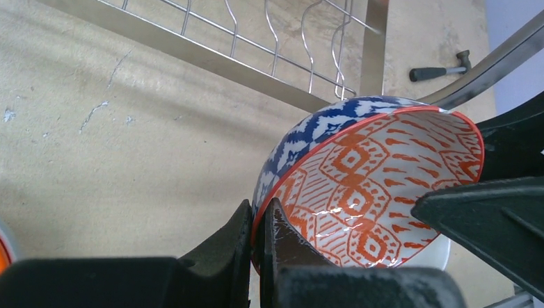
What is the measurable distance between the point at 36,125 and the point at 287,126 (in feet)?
0.667

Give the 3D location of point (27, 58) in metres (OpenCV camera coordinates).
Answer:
(-0.166, -0.065, 0.204)

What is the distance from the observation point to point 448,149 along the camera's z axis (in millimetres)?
145

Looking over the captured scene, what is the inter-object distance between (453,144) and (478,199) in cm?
2.9

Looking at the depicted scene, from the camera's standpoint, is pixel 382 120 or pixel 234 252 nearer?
pixel 234 252

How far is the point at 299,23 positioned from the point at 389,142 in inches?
8.94

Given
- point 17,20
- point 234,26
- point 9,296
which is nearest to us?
point 9,296

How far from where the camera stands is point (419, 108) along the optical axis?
0.112 m

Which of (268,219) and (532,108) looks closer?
(268,219)

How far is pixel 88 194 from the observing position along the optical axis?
213 millimetres

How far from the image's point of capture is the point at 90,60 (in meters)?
0.223

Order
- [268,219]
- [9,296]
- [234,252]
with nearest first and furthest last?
[9,296]
[234,252]
[268,219]

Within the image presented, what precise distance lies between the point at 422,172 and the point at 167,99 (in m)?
0.198

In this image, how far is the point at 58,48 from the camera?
214 mm

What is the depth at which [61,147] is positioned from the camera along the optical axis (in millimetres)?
208

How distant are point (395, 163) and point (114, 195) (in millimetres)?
194

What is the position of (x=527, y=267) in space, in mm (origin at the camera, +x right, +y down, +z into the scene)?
(117, 52, 133)

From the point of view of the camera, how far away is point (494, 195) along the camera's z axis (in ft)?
0.406

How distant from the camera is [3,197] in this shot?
190 millimetres

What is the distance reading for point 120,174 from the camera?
8.83 inches

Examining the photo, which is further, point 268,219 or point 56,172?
point 56,172

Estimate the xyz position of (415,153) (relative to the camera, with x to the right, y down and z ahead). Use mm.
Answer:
(75, 0, 154)

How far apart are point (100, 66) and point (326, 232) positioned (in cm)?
20.3
